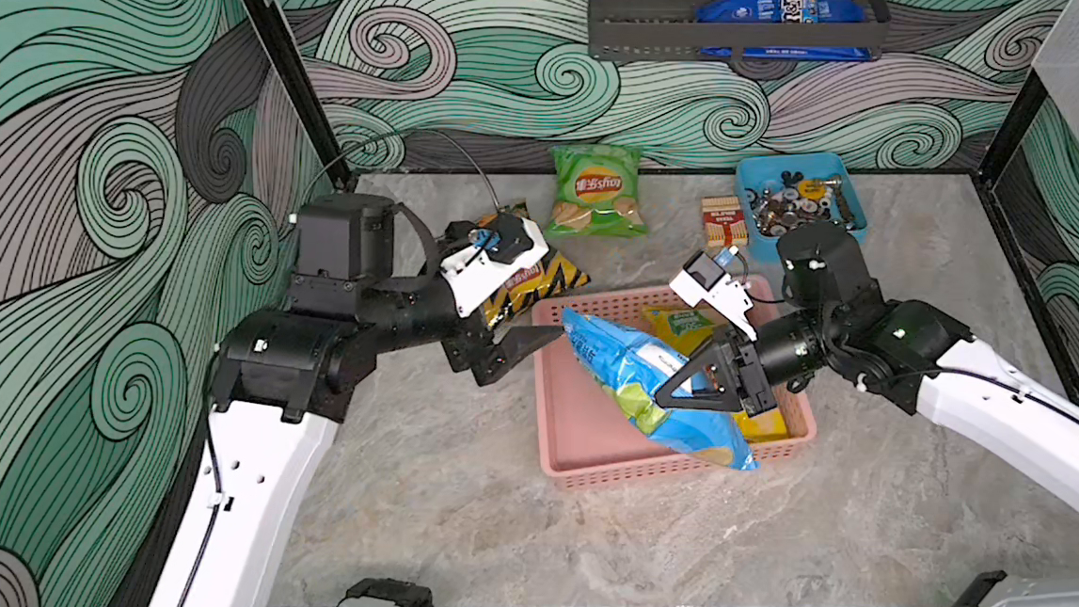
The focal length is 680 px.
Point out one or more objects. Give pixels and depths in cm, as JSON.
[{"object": "red playing card box", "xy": [725, 226], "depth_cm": 113.5}, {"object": "blue packet on shelf", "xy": [748, 7], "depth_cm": 94.7}]
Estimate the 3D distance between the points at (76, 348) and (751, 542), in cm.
76.5
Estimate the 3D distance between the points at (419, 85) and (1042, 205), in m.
1.05
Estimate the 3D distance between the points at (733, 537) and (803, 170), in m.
0.64
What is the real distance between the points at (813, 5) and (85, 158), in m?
0.86
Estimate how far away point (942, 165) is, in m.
1.27
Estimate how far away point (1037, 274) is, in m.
1.14
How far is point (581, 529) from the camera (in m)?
0.84
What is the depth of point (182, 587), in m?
0.38
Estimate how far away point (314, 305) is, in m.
0.49
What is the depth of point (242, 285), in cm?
97.8
